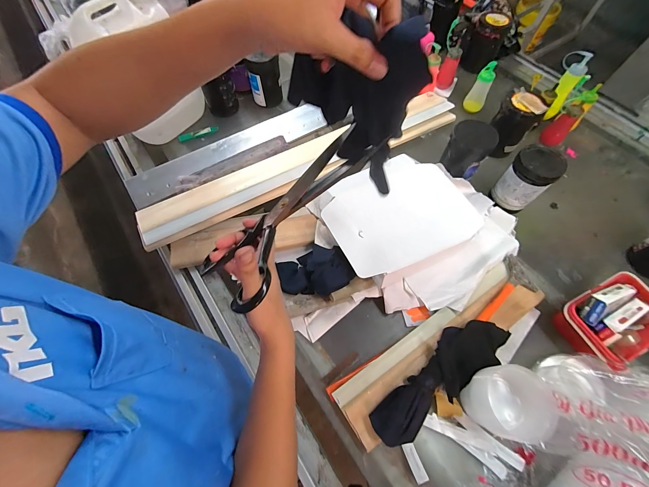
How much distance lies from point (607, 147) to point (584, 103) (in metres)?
0.179

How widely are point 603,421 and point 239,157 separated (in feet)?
3.134

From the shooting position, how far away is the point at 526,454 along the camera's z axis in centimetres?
51.8

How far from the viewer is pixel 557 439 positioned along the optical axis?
51.8 cm

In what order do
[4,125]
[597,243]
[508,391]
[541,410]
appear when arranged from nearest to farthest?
[4,125], [541,410], [508,391], [597,243]

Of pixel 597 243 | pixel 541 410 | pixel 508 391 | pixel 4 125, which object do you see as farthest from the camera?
pixel 597 243

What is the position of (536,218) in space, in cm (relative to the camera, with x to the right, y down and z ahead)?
(57.1, -6.8, 76.4)

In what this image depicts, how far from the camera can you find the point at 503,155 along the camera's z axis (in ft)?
2.787

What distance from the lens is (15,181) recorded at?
24.2 cm

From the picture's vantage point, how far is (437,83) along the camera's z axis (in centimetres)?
95.7

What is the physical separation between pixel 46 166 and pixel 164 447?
0.913 ft

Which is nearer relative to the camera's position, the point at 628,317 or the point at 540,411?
the point at 540,411

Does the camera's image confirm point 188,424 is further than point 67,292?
Yes

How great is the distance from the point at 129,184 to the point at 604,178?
129.6cm

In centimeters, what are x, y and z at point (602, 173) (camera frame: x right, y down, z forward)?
(79.3, -20.1, 81.1)

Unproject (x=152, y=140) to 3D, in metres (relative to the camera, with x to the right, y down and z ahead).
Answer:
(-0.519, -0.312, 0.856)

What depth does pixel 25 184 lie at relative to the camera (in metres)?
0.250

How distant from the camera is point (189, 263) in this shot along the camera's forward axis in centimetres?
67.5

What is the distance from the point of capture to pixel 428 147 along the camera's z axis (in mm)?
883

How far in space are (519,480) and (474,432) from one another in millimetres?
94

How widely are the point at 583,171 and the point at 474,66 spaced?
1.689 feet

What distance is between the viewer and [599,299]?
0.538 m

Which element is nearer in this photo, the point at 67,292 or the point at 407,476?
the point at 67,292
